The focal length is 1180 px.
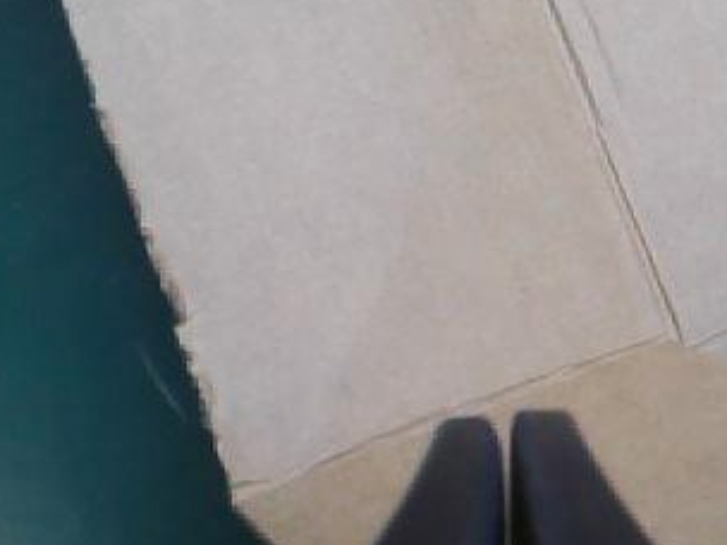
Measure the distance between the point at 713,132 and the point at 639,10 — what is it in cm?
3.1

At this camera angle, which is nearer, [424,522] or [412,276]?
[424,522]

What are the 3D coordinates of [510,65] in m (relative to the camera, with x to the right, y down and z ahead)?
(0.031, -0.044, 0.249)

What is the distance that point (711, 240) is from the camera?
24.1 cm

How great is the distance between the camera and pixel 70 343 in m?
0.248

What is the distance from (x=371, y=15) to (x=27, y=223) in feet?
0.273

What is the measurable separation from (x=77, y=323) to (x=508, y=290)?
8.7 cm

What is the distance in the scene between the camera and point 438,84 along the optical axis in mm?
250

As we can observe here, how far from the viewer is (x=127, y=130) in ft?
0.817

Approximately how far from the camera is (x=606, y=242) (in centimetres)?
24.2

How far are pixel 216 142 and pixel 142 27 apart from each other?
3.0cm

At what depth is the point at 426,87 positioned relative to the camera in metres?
0.250

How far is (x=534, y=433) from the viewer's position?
0.362ft

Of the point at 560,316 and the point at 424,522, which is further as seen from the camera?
the point at 560,316

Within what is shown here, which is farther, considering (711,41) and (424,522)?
(711,41)

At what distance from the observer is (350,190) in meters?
0.247

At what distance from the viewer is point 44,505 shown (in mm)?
244

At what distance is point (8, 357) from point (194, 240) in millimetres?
43

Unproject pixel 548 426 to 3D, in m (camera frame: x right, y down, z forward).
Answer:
(0.018, 0.015, 0.112)

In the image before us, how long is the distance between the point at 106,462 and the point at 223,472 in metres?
0.023

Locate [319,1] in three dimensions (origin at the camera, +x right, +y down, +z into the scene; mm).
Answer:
(-10, -59, 254)
